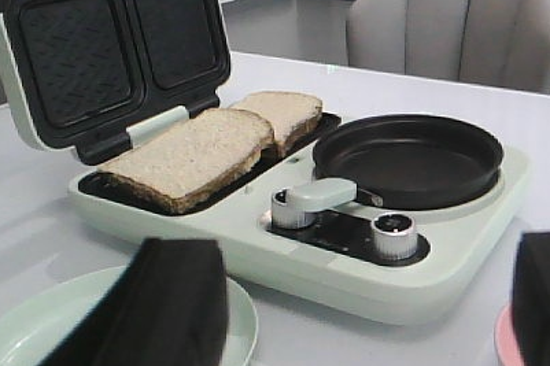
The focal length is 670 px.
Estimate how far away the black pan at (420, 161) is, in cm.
57.1
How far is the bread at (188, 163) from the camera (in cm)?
59.0
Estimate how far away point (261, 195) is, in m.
0.552
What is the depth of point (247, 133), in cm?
60.9
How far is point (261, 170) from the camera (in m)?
0.599
